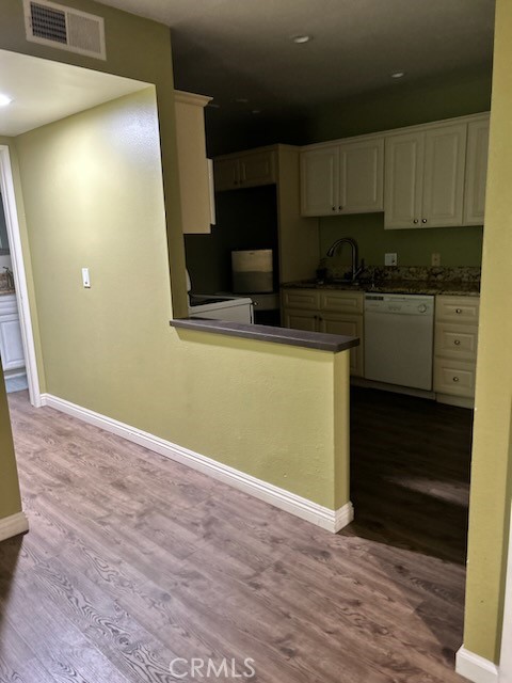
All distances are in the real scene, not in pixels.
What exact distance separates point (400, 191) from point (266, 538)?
2995 millimetres

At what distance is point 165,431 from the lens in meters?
3.16

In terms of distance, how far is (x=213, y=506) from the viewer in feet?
8.44

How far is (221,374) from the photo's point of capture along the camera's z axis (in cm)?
272

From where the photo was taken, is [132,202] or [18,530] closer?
[18,530]

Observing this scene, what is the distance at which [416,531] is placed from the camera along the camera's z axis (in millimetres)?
2305

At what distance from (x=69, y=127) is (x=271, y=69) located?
4.55 feet

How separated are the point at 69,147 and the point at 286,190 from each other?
2.04 metres

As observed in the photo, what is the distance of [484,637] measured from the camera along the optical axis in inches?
58.5

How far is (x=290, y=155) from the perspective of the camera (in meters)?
4.69

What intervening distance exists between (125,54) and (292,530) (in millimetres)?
2399

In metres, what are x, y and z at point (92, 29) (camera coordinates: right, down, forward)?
(-0.75, -1.43, 2.36)

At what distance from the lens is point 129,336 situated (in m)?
3.24

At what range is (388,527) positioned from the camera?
2.34 metres

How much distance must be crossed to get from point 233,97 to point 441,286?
2.23m

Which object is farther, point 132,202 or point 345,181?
point 345,181

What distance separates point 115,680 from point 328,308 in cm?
335

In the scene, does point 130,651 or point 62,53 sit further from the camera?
point 62,53

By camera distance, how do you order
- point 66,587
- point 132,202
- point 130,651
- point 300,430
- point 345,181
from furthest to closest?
point 345,181, point 132,202, point 300,430, point 66,587, point 130,651

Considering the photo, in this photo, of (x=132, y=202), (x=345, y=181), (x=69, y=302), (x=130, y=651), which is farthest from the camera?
(x=345, y=181)

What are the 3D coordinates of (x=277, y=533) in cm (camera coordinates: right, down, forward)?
(10, 87, 232)

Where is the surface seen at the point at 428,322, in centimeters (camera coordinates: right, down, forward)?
(129, -14, 385)

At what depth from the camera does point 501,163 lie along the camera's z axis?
1.25m
